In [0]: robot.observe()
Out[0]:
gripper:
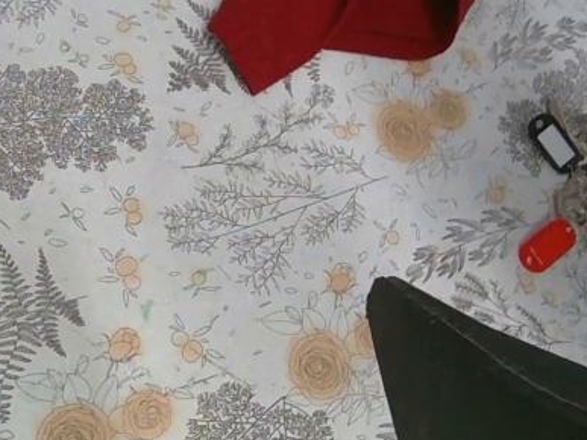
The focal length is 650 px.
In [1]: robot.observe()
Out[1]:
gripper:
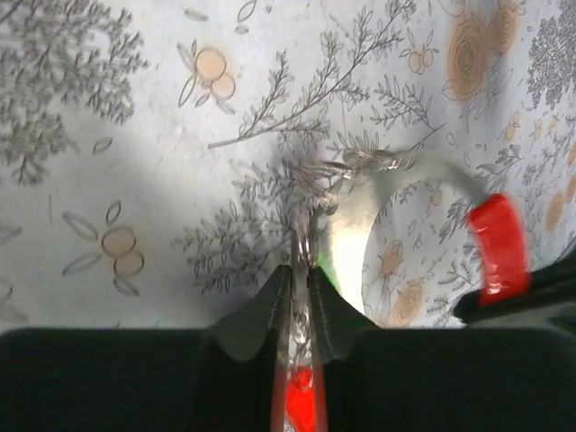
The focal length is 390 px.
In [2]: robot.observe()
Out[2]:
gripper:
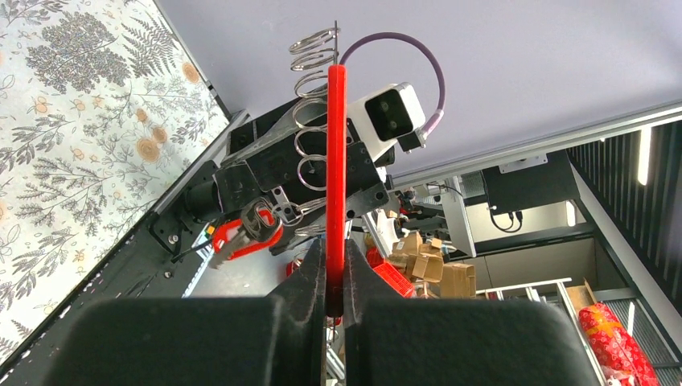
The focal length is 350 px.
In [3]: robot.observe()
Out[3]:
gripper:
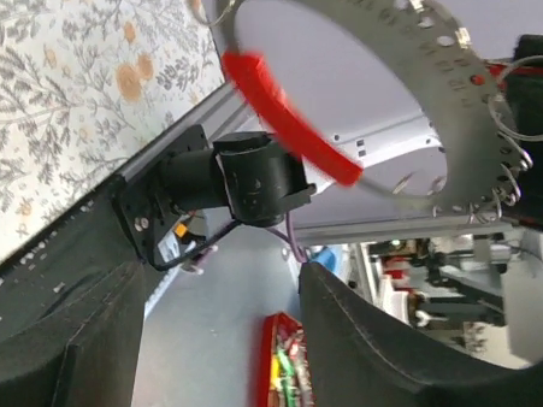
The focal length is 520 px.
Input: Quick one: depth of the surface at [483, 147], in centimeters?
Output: about 19.1 cm
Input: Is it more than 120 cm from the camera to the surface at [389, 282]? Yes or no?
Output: yes
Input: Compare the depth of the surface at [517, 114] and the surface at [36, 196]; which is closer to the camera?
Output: the surface at [517, 114]
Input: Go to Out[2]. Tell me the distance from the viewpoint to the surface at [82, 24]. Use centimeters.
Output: about 48.1 cm
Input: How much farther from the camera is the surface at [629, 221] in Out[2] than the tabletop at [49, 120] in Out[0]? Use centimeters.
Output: 377.9 cm
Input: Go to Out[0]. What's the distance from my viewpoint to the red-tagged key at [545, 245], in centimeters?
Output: about 47.4 cm
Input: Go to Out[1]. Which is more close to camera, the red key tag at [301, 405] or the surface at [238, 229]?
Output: the surface at [238, 229]
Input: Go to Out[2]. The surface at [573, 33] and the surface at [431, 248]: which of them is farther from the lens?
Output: the surface at [431, 248]
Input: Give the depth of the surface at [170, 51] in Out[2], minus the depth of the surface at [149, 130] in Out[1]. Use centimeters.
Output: 51.7 cm
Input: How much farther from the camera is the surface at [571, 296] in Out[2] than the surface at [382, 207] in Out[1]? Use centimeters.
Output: 367.6 cm
